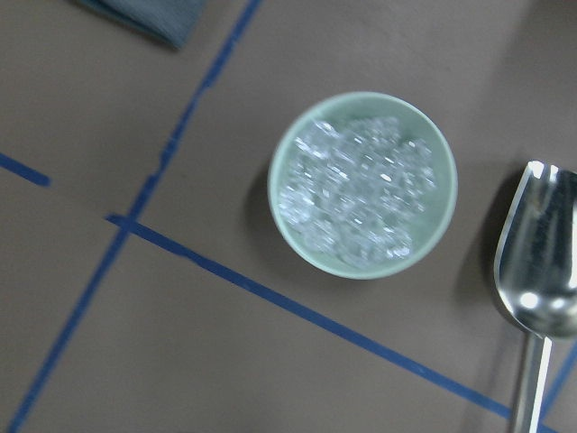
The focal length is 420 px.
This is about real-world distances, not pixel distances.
distance from the point at (1, 98) to the point at (79, 69) is roughly 0.067 m
The point at (149, 146) lies at a distance from the point at (317, 263) of about 0.171 m.
The point at (317, 263) is at a depth of 0.304 m.
